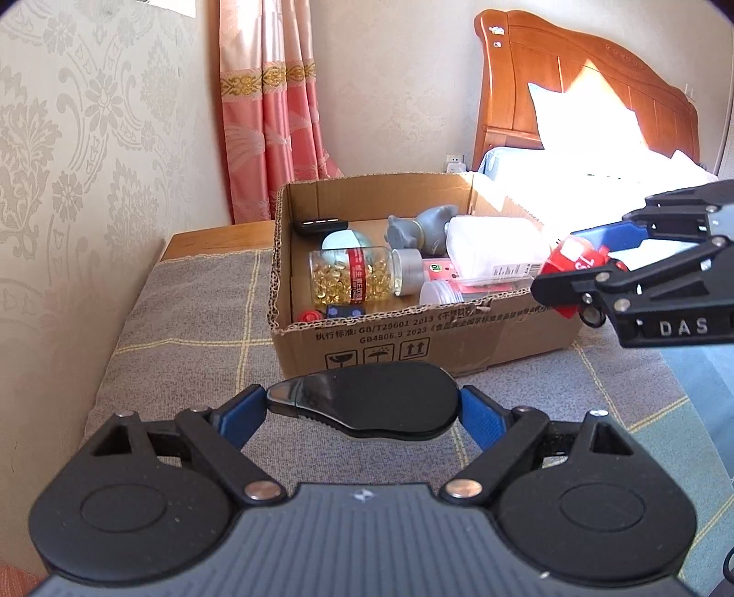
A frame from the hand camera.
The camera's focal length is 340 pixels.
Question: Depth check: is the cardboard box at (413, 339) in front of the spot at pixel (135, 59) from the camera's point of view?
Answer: Yep

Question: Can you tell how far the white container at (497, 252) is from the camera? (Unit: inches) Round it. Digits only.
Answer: 11

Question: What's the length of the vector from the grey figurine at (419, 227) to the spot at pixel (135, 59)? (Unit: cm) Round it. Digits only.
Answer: 42

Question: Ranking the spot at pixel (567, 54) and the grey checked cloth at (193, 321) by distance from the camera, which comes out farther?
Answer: spot at pixel (567, 54)

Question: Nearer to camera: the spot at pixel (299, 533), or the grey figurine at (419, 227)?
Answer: spot at pixel (299, 533)

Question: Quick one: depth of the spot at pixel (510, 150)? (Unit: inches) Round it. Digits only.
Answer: 45

